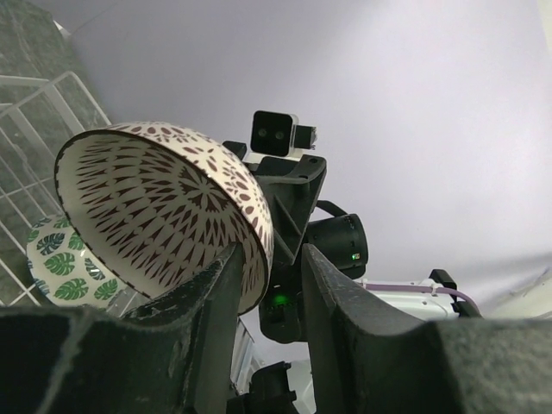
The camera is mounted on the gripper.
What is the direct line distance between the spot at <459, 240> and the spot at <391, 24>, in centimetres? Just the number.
48.7
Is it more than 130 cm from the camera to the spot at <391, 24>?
No
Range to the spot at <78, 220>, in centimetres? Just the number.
18.1
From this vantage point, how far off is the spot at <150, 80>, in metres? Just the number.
0.718
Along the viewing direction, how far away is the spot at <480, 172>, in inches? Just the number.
28.5
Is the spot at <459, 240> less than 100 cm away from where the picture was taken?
Yes
